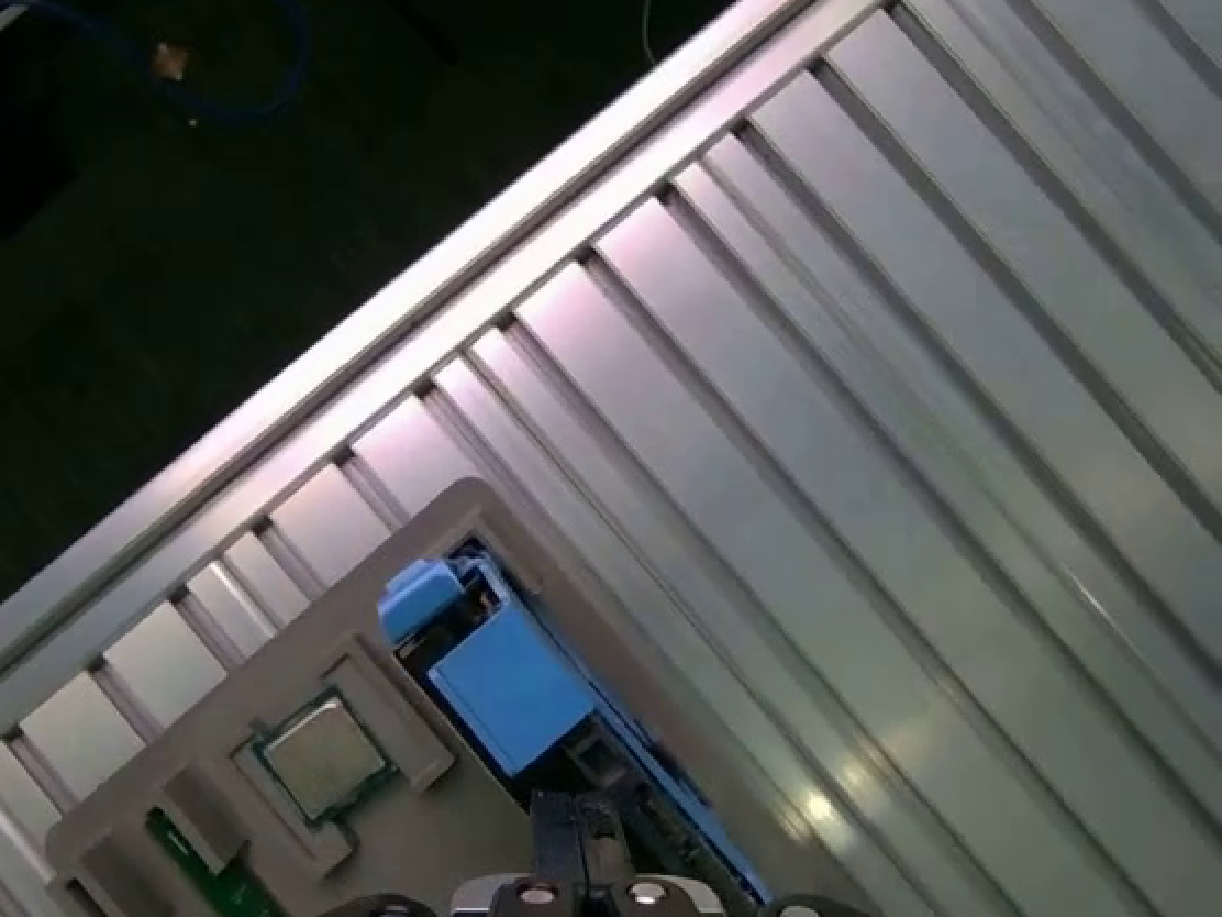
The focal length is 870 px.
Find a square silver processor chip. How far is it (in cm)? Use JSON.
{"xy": [326, 759], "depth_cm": 29.8}
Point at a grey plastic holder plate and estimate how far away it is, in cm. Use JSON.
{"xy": [438, 825], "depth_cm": 30.9}
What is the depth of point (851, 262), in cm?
33.2
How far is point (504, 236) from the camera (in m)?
0.329
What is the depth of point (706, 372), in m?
0.327
